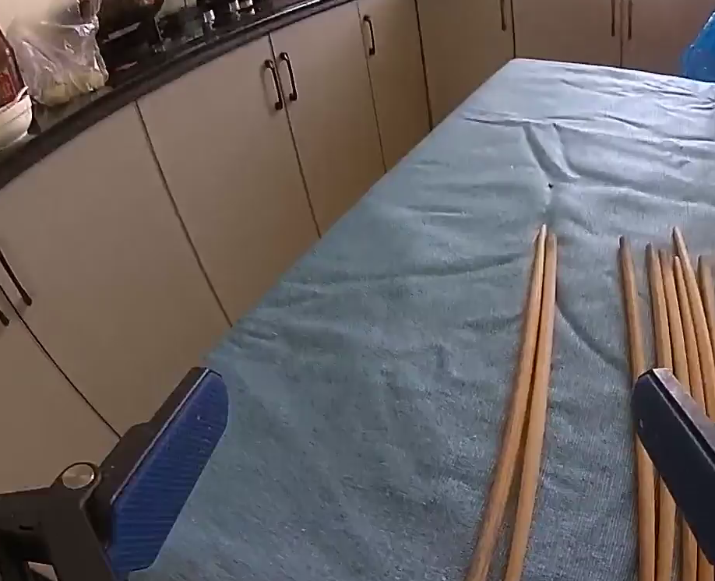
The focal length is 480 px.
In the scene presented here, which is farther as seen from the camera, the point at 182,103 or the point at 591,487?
the point at 182,103

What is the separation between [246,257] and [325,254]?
0.854 meters

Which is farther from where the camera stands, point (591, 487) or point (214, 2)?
point (214, 2)

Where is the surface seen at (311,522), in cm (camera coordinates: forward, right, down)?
(18.8, -2.3, 10.0)

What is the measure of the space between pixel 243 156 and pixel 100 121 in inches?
14.89

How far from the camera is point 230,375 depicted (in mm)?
259

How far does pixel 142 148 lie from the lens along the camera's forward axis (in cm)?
81.3

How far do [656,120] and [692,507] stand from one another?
462 mm

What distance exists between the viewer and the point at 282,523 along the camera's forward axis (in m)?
0.190

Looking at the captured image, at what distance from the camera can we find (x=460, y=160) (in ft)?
1.295

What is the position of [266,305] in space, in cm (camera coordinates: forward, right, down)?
(29.7, -5.7, 1.0)

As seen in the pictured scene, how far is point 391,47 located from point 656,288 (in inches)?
56.25

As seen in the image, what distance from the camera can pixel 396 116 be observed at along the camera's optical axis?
156.4 cm

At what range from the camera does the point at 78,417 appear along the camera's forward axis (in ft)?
2.658

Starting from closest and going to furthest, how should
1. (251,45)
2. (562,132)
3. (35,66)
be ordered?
(562,132), (35,66), (251,45)

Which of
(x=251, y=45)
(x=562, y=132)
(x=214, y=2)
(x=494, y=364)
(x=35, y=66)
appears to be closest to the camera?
(x=494, y=364)

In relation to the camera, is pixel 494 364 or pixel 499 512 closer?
pixel 499 512

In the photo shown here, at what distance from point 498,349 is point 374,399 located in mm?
69

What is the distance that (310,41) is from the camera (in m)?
1.108

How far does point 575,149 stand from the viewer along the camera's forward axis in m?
0.375

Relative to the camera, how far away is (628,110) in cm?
42.2

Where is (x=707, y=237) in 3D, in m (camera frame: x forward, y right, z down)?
(0.261, 0.237, -0.031)

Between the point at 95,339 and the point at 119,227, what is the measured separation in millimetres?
217
